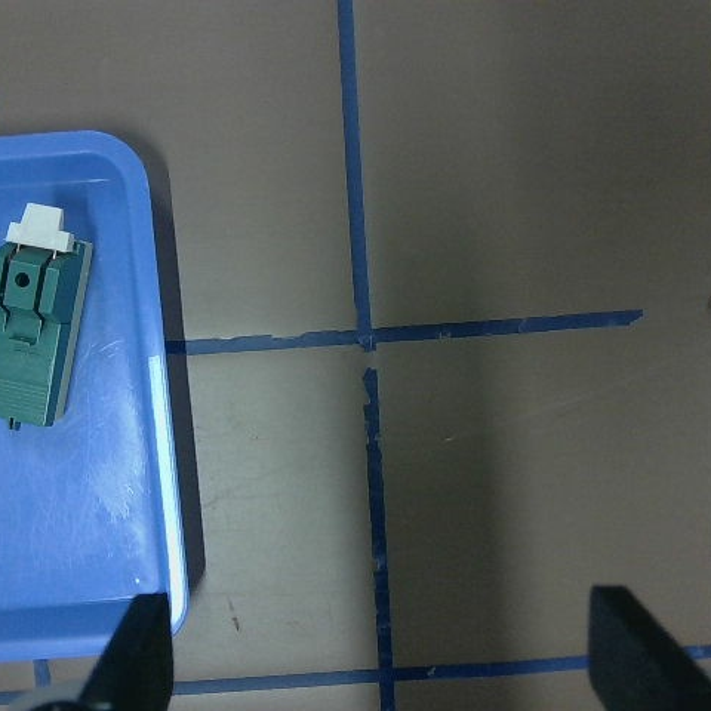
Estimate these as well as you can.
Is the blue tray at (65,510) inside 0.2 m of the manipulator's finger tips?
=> No.
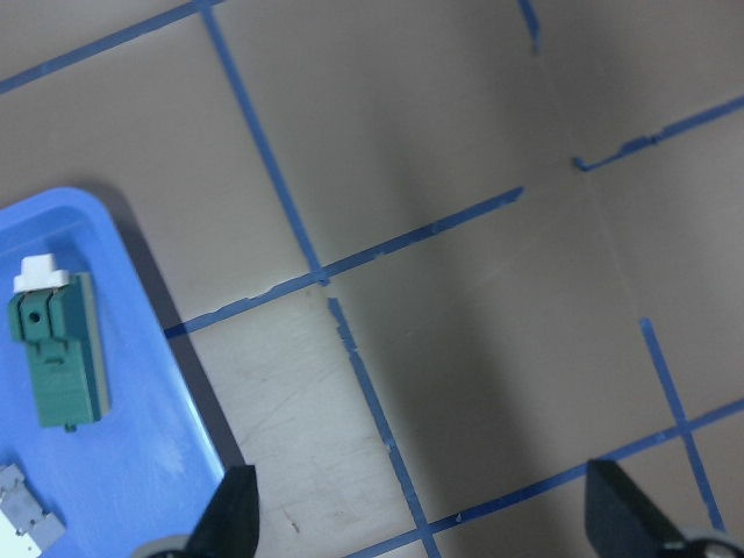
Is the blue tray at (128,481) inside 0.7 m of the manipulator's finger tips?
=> Yes.
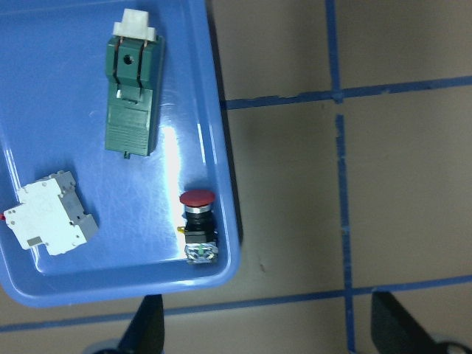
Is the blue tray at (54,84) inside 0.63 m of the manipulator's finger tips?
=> Yes.
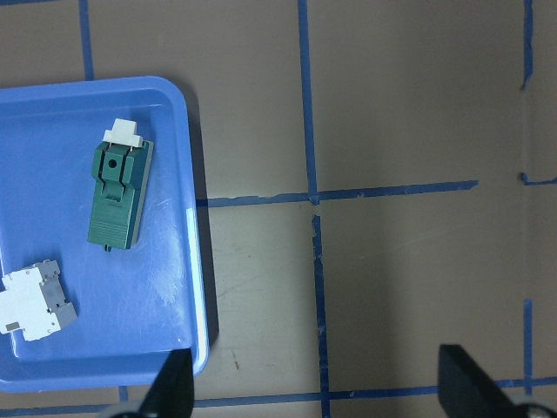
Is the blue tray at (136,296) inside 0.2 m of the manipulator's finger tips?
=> No.
